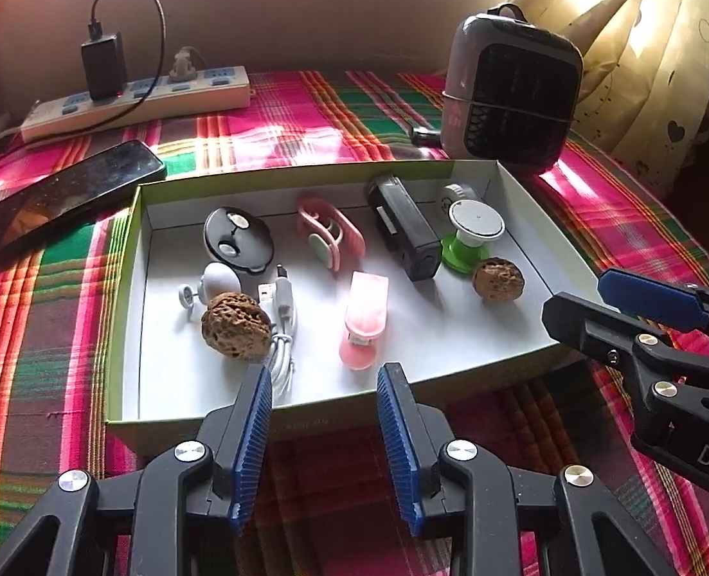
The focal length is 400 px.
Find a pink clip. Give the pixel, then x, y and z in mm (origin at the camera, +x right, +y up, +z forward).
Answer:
(362, 329), at (4, -17, 166)

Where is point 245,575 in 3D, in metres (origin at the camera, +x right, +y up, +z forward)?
(-0.038, -0.107, 0.115)

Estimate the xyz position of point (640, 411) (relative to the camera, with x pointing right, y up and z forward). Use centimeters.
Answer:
(7.7, -3.3, 8.2)

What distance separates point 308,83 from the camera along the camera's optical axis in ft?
1.408

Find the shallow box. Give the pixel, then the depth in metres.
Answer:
[124, 344], 0.145 metres

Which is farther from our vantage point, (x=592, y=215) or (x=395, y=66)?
(x=395, y=66)

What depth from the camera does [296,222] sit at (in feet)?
0.789

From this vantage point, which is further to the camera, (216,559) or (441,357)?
(441,357)

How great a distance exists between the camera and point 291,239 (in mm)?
230

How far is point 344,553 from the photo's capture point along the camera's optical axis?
126 mm

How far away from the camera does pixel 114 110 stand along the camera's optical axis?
31.0 cm

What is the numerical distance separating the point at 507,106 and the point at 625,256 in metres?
0.156

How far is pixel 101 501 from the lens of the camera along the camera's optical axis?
6.1 centimetres

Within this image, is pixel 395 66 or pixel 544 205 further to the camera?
pixel 395 66

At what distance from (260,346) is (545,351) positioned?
0.407ft

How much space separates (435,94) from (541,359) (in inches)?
15.70

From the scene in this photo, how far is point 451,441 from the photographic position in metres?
0.083

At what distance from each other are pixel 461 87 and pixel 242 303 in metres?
0.233

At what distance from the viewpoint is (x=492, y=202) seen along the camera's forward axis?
276 millimetres
